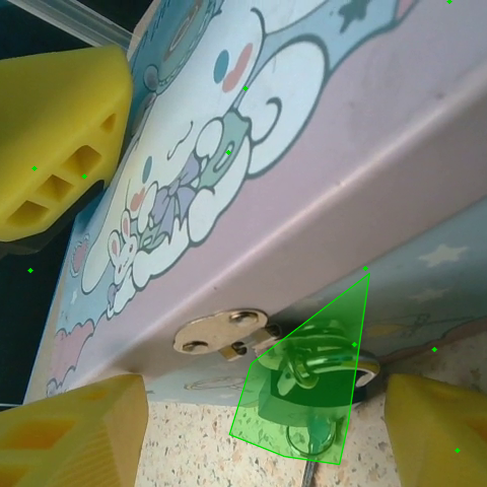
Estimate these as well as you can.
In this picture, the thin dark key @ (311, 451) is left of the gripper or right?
Right
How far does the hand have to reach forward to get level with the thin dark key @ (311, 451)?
0.6 inches
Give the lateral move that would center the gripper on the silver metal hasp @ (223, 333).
0.3 inches left
